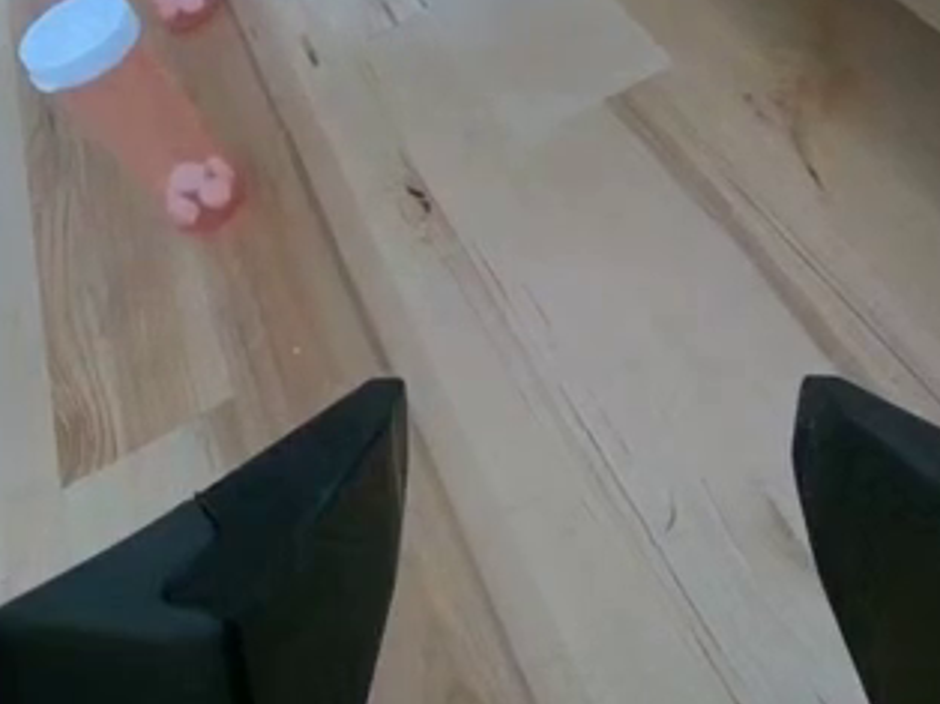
Prompt: The pink bottle at (91,64): how long, in meters? Round it.
Response: About 0.07 metres.

Prompt: What's the distance to the pink bottle at (91,64) from the camera position, in meters? Round it.
Response: About 0.22 metres.

Prompt: Can the hand, opened 0.05 metres, get around the pink bottle at (91,64)? Write 1 for yes and 0 for no.
Response: 1

